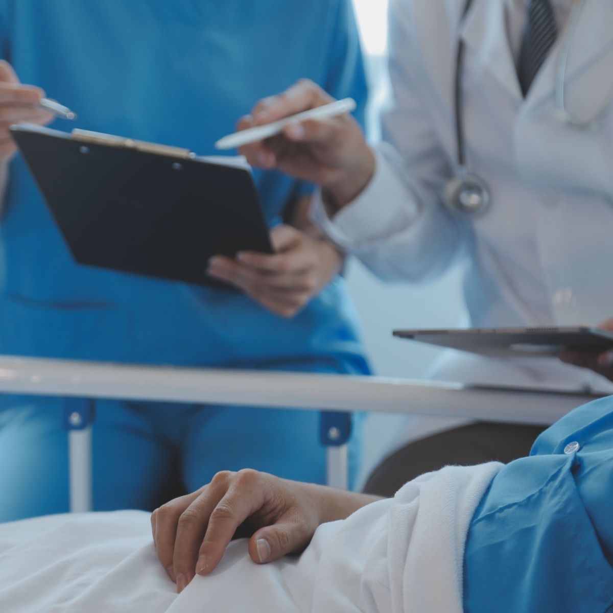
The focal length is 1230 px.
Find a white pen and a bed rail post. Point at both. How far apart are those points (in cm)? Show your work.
White pen: pixel (282, 122), depth ≈ 118.5 cm
Bed rail post: pixel (79, 450), depth ≈ 112.4 cm
Offset across the image ≈ 36.0 cm
Depth offset = 118.5 − 112.4 = 6.1 cm
Straight-line distance = √(offset across the image² + depth offset²) = √(36.0² + 6.1²) = 36.5 cm
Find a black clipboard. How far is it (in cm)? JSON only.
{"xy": [143, 203], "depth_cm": 114.3}
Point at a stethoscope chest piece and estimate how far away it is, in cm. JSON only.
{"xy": [468, 195], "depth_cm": 134.0}
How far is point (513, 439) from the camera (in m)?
1.22
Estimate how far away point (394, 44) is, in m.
1.42
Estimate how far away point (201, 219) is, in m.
1.15
